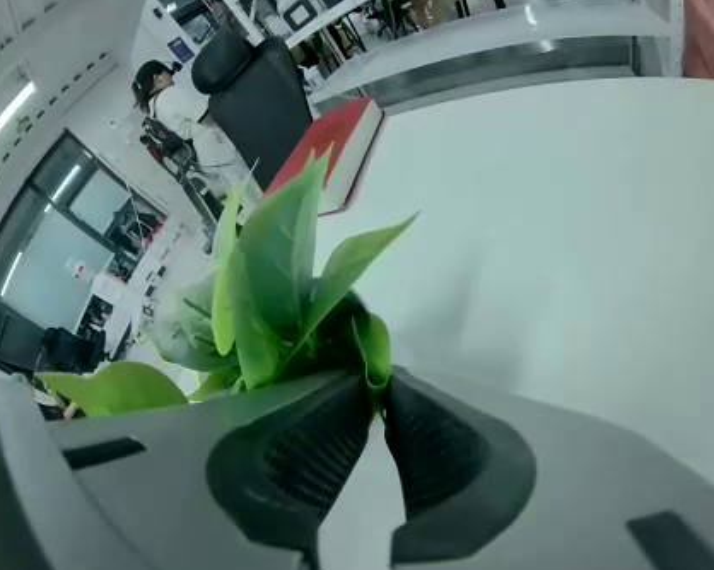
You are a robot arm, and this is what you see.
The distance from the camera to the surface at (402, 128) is 38.2 centimetres.
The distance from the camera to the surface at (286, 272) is 11.9 centimetres.
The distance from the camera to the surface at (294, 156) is 46.1 centimetres.
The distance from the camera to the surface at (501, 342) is 17.9 centimetres.
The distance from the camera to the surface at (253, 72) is 61.3 centimetres.
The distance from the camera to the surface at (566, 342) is 15.1 centimetres.
